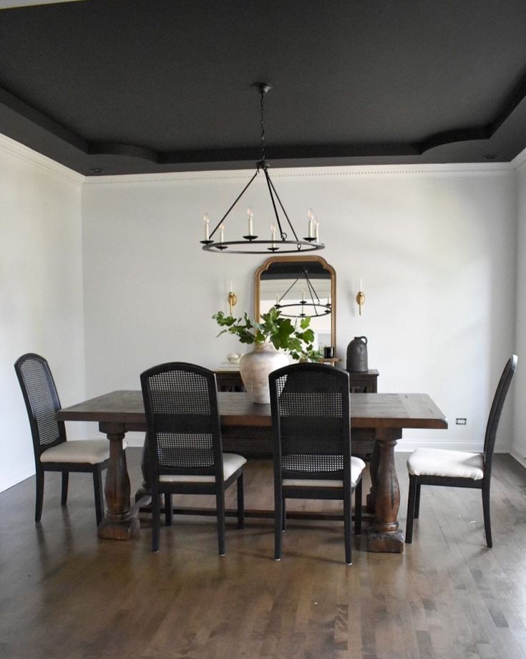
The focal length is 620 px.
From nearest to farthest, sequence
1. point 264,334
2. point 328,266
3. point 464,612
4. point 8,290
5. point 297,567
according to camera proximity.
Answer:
point 464,612 → point 297,567 → point 264,334 → point 8,290 → point 328,266

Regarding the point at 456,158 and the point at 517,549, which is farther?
the point at 456,158

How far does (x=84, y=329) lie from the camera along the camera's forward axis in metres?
6.00

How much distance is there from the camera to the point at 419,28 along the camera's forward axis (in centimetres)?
300

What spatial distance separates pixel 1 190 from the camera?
14.9 feet

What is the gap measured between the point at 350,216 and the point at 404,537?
3.12 m

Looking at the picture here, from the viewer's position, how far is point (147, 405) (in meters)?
3.20

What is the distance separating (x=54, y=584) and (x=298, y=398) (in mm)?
1460

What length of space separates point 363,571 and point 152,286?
3.62 meters

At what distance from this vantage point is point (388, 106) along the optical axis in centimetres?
419

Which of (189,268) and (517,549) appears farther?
(189,268)

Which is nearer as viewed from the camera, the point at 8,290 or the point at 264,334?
the point at 264,334

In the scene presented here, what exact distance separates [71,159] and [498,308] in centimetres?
395

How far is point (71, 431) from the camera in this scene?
18.8 feet

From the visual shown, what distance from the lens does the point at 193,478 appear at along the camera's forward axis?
3.26m

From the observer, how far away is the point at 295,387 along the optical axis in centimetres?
306

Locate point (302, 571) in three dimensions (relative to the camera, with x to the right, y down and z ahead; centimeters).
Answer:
(19, 119, 303)

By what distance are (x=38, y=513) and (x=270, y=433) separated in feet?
5.09

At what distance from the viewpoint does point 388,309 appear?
223 inches

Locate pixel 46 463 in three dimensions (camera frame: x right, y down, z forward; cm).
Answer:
(-130, 81, 370)

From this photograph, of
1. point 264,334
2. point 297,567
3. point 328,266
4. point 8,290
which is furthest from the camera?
point 328,266

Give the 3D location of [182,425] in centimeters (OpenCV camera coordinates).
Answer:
(-42, 50, 322)

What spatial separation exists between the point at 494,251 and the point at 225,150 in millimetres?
2553
